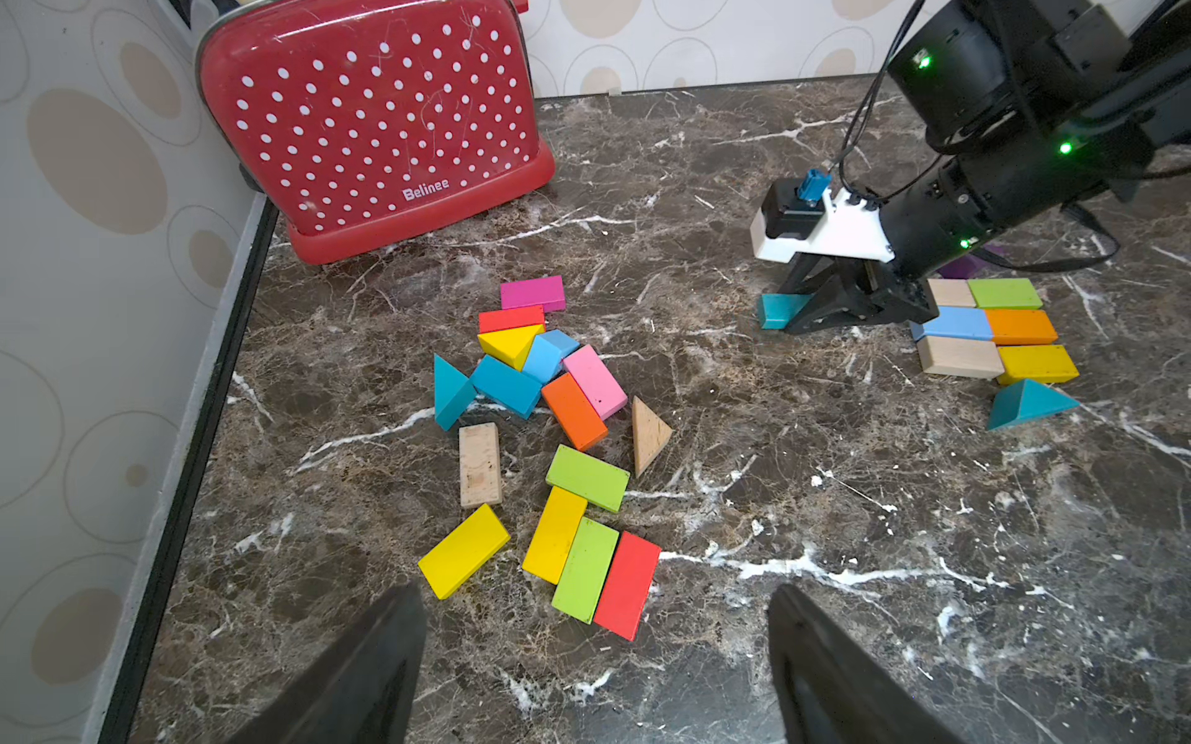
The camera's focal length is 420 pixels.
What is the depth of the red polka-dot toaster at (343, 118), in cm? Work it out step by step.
Real size ≈ 24.1 cm
Endpoints: (232, 147), (528, 72)
Apparent size = √((528 - 232)² + (147 - 72)²) = 305 px
Depth = focal length × real size / apparent size = 420 × 24.1 / 305 = 33.2 cm
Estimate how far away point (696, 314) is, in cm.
40.2
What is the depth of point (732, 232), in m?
0.445
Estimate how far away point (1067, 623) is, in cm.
29.2
